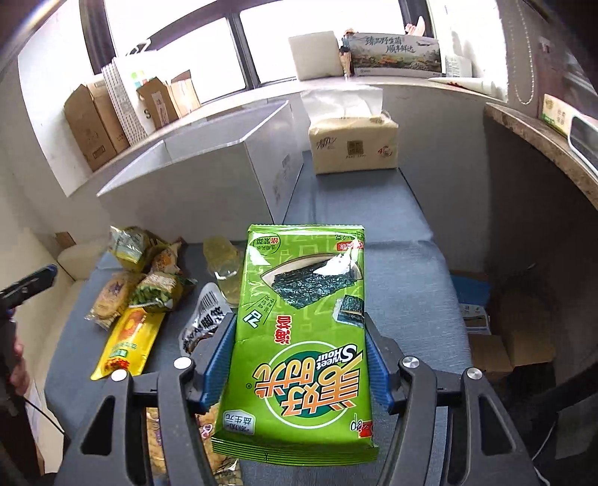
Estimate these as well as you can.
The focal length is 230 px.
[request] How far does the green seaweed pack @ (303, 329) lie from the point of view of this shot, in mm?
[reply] 106 millimetres
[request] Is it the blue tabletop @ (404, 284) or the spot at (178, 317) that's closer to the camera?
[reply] the blue tabletop @ (404, 284)
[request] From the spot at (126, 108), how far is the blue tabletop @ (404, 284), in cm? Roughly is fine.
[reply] 102 centimetres
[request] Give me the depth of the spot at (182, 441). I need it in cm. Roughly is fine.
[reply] 4 centimetres
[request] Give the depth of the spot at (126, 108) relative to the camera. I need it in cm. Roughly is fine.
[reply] 56 centimetres
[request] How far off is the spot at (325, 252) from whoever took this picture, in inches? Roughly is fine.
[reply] 5 inches
